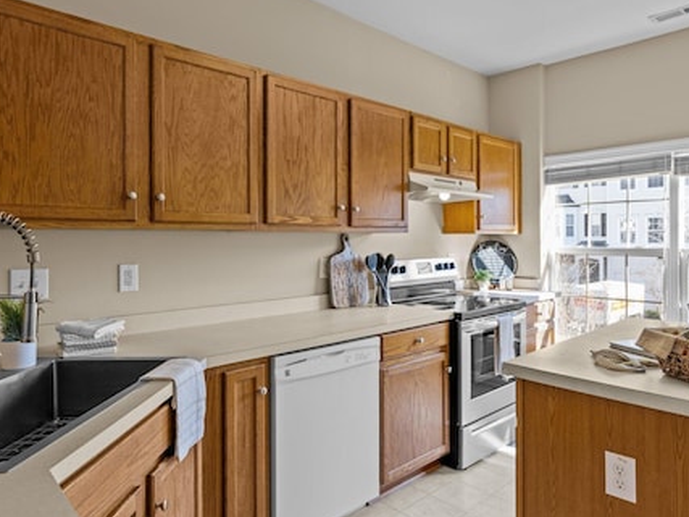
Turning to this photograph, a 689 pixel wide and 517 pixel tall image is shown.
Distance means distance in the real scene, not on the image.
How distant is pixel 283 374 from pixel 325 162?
113cm

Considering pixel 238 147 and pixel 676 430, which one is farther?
pixel 238 147

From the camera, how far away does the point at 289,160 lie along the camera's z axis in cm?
241

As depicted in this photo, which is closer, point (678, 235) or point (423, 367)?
point (423, 367)

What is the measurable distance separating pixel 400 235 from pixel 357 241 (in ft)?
1.42

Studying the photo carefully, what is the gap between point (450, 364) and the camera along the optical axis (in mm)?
2808

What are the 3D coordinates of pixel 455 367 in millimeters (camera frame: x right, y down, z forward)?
(642, 622, 2808)

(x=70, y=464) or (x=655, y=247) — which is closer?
(x=70, y=464)

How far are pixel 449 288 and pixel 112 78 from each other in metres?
2.64

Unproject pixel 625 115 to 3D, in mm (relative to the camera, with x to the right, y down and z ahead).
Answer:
(2068, -1052, 3519)

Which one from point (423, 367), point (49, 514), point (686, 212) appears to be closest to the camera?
point (49, 514)

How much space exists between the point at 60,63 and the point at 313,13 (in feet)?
5.38

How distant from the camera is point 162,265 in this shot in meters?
2.33

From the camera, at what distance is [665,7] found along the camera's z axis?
9.51ft

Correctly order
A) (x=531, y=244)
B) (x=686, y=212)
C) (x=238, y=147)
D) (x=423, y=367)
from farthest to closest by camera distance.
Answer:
(x=531, y=244) > (x=686, y=212) > (x=423, y=367) > (x=238, y=147)

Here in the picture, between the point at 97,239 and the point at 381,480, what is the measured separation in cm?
173

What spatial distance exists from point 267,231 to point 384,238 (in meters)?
1.07

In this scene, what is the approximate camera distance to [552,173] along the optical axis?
3946 mm

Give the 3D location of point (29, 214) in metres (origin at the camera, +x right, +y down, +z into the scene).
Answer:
(-1.04, -0.15, 1.67)

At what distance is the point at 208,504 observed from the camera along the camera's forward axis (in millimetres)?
1838

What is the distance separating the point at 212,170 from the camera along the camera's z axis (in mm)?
2127

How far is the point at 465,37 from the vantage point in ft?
11.2

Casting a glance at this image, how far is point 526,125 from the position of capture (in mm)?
3991
